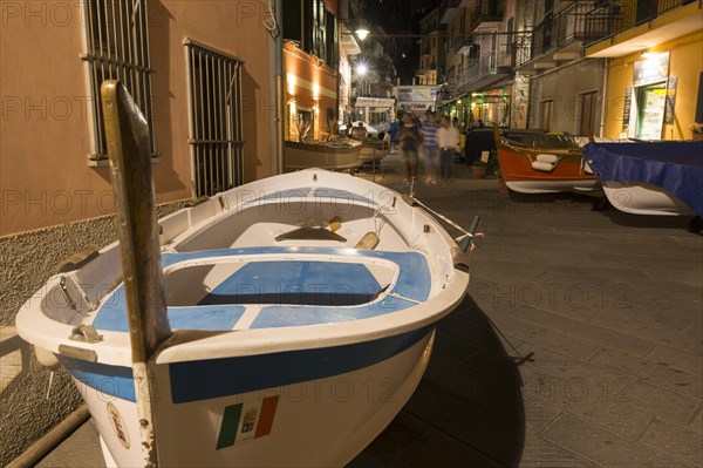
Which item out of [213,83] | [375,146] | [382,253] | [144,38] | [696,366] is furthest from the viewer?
[375,146]

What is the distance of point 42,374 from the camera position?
3312 mm

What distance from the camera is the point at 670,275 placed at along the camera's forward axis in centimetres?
638

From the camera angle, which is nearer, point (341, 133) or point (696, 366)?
point (696, 366)

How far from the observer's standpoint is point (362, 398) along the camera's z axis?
2434 mm

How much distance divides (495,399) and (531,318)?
162 centimetres

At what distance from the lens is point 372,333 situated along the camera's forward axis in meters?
2.06

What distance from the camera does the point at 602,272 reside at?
6.48 m

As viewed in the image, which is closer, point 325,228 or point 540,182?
point 325,228

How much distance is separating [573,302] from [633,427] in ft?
7.66

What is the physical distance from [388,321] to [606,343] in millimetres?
3112

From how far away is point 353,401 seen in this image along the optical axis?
94.0 inches

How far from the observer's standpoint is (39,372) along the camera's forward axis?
3.28 m

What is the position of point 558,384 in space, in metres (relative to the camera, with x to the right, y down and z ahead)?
(1.51, 1.09, 3.81)

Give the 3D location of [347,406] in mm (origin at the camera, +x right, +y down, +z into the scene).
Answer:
(-19, 785, 2383)

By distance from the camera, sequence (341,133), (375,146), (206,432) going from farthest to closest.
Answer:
(341,133)
(375,146)
(206,432)

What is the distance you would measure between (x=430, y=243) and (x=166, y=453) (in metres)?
2.38

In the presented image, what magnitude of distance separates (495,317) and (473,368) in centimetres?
111

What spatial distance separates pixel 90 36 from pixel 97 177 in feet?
3.54

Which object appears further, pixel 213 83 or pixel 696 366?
pixel 213 83

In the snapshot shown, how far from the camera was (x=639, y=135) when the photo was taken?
15500 millimetres

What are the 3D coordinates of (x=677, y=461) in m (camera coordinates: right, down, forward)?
(1.82, 1.27, 2.92)

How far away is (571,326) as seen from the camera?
481 centimetres
